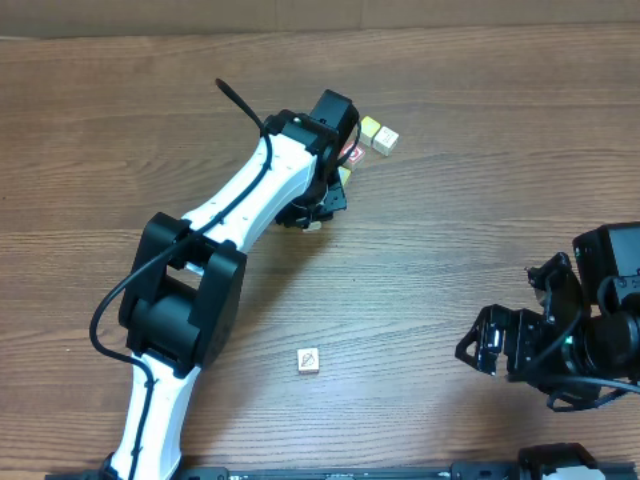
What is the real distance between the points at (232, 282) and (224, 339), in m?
0.090
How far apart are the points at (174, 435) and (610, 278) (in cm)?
46.1
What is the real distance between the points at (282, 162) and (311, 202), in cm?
17.9
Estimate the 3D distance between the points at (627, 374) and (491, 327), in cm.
14.5
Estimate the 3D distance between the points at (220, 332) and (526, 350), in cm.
28.9
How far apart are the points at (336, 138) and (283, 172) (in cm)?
11.1
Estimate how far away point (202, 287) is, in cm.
51.8
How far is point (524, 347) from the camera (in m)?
0.579
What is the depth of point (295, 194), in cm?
65.2
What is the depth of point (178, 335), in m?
0.538
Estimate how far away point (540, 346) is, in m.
0.580
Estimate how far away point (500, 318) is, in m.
0.604
